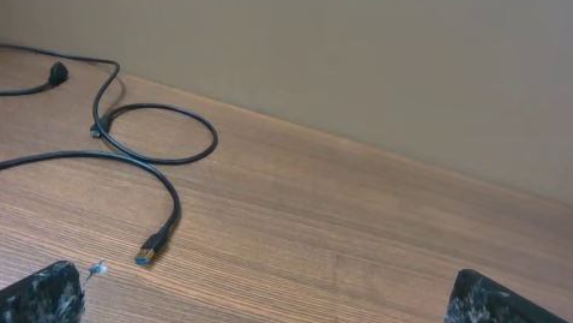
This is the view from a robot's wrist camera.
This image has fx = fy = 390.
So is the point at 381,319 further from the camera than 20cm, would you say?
Yes.
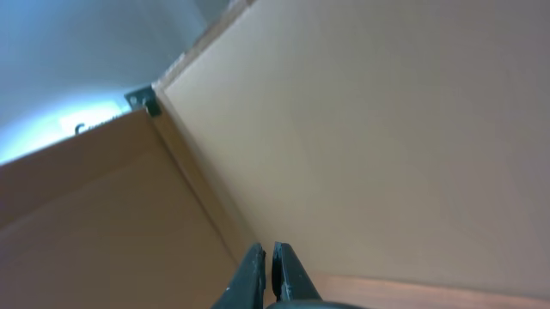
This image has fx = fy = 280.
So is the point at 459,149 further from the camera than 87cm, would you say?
No.
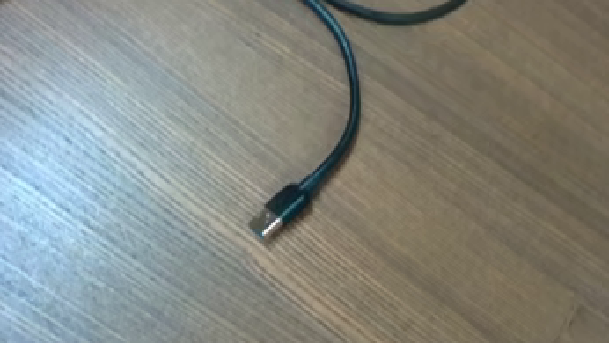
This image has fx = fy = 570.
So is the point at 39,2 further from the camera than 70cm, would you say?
No.
